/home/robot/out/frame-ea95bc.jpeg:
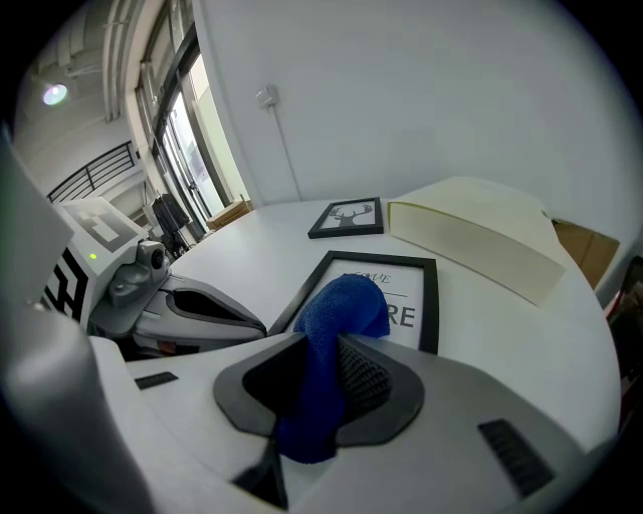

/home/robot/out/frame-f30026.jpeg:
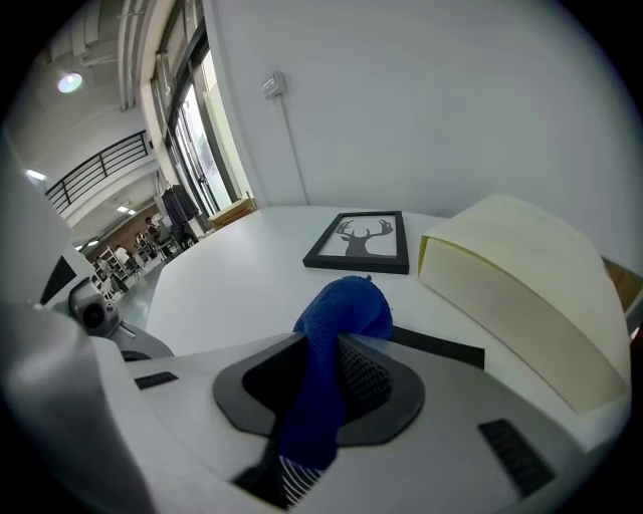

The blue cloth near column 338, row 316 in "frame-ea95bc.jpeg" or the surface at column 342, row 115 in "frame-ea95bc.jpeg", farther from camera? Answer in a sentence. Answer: Between the surface at column 342, row 115 in "frame-ea95bc.jpeg" and the blue cloth near column 338, row 316 in "frame-ea95bc.jpeg", the one that lies farther from the camera is the surface at column 342, row 115 in "frame-ea95bc.jpeg".
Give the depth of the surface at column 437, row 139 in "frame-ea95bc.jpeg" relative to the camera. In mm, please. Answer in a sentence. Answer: Seen from the camera, the surface at column 437, row 139 in "frame-ea95bc.jpeg" lies at a depth of 321 millimetres.
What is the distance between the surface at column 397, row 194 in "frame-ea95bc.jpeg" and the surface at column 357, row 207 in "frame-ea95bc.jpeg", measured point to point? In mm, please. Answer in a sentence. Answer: The distance from the surface at column 397, row 194 in "frame-ea95bc.jpeg" to the surface at column 357, row 207 in "frame-ea95bc.jpeg" is 220 millimetres.
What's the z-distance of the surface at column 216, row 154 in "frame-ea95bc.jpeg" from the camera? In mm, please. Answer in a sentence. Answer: The depth of the surface at column 216, row 154 in "frame-ea95bc.jpeg" is 1243 millimetres.
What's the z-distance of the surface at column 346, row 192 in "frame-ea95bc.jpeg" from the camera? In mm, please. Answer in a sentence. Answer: The camera sees the surface at column 346, row 192 in "frame-ea95bc.jpeg" at a depth of 588 millimetres.
